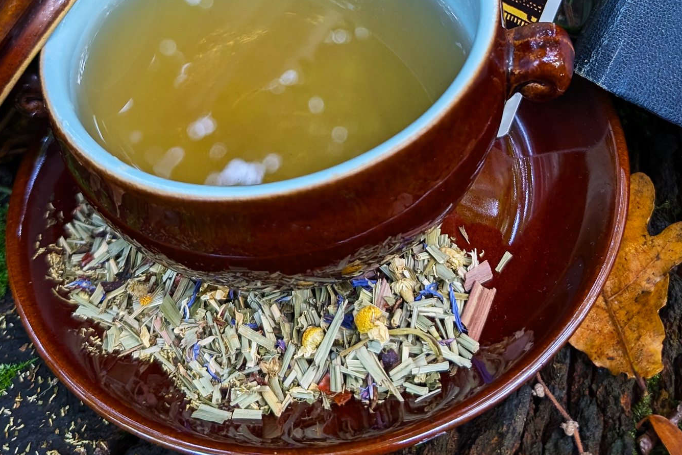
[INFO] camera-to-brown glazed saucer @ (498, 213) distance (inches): 11.4
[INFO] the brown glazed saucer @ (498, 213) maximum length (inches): 5.6
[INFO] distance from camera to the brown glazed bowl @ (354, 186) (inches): 9.0
